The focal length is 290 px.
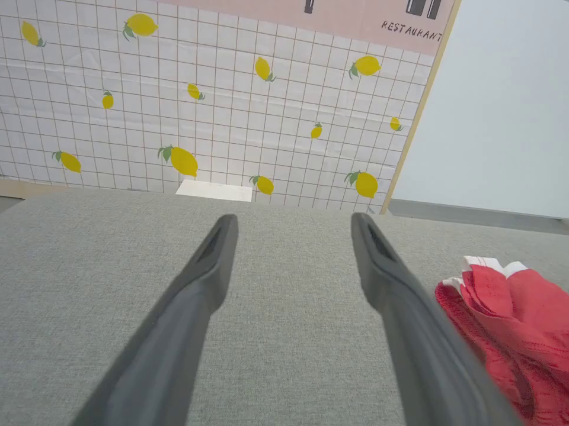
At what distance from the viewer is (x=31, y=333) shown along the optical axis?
213 millimetres

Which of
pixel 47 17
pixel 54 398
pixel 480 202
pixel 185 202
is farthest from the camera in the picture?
pixel 480 202

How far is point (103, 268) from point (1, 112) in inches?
35.13

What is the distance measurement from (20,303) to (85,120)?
0.77 metres

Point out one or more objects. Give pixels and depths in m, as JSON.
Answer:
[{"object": "garment", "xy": [532, 331], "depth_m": 0.215}]

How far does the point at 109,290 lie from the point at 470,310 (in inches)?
12.38

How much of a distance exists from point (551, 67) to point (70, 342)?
1.48 m

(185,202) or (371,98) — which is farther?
(371,98)

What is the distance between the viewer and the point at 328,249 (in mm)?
355

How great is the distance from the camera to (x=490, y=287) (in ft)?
0.85

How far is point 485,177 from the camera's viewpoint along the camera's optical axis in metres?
1.20

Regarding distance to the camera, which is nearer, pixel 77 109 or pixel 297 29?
pixel 297 29

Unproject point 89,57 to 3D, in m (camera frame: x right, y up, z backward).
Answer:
(-0.516, 0.414, -0.734)

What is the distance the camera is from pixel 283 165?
0.93 metres

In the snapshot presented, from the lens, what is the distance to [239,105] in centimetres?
82.9

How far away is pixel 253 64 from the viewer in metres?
0.77

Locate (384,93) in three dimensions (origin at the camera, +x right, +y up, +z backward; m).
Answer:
(0.290, 0.351, -0.835)

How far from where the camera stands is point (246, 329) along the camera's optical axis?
0.24 meters
